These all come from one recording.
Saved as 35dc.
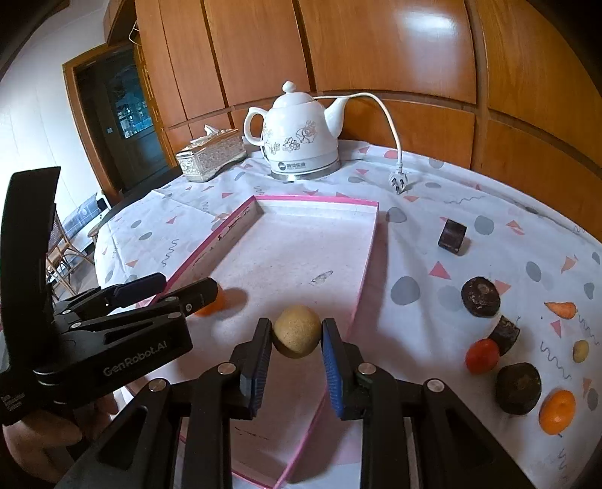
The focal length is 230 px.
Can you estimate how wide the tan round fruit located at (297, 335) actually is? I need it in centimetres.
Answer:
2.4 cm
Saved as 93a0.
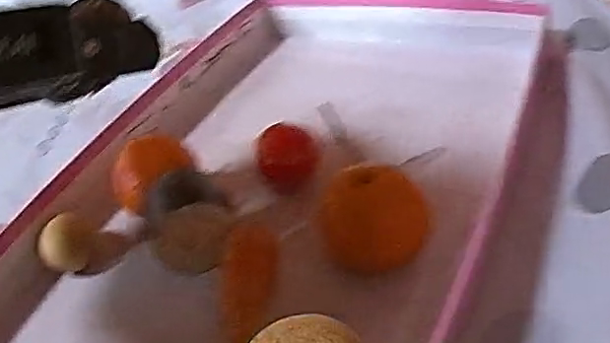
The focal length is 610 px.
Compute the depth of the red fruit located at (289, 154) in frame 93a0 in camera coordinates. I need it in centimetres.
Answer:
25.8 cm
